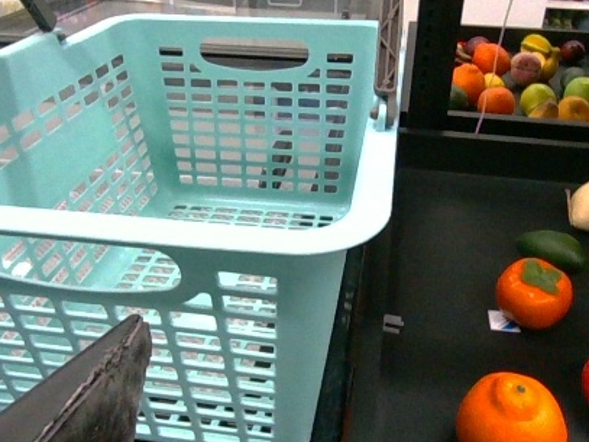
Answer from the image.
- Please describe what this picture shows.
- The picture shows a pale teal plastic basket with slatted sides beside a dark surface holding several fruit-like items, with a pile of assorted colourful produce in the background.
- Which is nearer to us in this shot, the teal basket at x=155, y=197 or the orange at x=511, y=425?
- The orange is closer to the camera.
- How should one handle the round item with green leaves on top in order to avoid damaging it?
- It should be grasped gently around its sides, with light pressure, so that its skin is not bruised.
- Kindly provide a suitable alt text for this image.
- An empty-looking teal plastic basket stands next to round orange produce on a black surface.
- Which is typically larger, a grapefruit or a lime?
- A grapefruit is typically larger than a lime.
